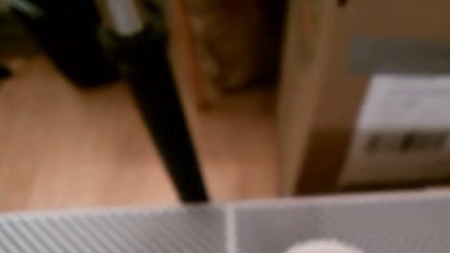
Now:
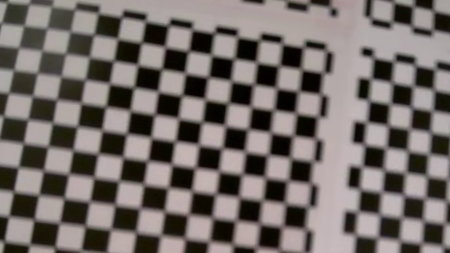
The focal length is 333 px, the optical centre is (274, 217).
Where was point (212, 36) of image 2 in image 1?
out of view
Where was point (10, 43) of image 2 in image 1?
out of view
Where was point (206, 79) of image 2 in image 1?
out of view
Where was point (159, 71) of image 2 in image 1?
out of view
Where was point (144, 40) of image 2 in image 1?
out of view
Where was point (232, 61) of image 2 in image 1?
out of view
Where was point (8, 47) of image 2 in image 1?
out of view
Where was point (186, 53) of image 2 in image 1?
out of view
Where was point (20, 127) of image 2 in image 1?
out of view
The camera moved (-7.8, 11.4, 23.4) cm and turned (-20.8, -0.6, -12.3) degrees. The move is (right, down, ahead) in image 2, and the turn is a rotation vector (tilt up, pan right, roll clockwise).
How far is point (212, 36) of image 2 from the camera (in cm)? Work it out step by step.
Match in image 1: out of view, so can't triangulate
Depth ≈ 9.3 cm
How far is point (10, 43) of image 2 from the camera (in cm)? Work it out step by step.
Match in image 1: out of view, so can't triangulate
Depth ≈ 8.7 cm
